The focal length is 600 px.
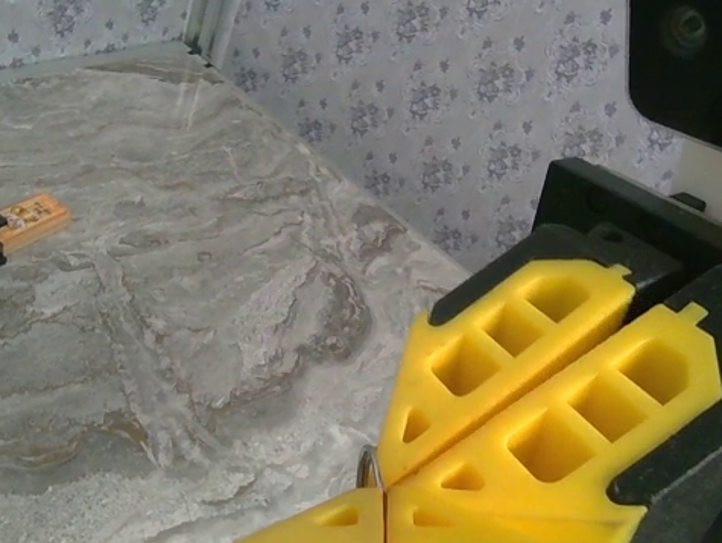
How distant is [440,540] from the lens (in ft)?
0.23

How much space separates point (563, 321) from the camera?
0.11 metres

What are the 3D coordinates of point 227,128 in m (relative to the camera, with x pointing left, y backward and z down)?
(0.148, -0.673, -0.158)

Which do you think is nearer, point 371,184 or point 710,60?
point 710,60

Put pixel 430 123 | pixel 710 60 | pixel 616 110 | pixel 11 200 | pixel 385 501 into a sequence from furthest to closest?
pixel 430 123
pixel 616 110
pixel 11 200
pixel 710 60
pixel 385 501

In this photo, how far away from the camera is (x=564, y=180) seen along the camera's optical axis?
0.14 metres

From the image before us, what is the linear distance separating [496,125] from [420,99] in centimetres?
9.7

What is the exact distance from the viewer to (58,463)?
1.176ft

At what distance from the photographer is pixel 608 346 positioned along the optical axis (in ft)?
0.33

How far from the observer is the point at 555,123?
0.64 meters

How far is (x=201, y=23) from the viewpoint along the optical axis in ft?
2.61

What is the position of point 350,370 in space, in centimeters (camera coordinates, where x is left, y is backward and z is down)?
(0.9, -50.5, 8.4)

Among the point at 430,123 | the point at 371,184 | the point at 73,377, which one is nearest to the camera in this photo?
the point at 73,377

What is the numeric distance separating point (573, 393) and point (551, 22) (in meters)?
0.60

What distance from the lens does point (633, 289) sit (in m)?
0.11

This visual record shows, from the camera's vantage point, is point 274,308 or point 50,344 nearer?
point 50,344

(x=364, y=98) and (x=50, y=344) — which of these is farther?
(x=364, y=98)

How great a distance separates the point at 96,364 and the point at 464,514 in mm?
391

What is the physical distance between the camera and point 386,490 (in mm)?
86

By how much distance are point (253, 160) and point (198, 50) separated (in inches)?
10.32

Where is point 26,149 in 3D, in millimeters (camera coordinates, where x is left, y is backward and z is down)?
(291, -527, -105)

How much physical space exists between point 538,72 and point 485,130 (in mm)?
85

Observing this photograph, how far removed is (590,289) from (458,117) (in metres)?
0.61
